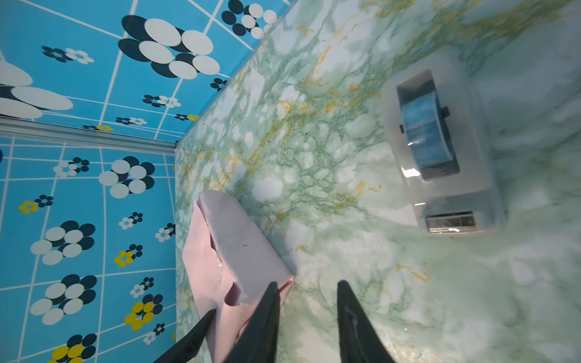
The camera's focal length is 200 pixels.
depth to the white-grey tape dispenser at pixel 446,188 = 13.6 cm
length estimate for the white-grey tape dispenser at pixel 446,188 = 10.7 cm
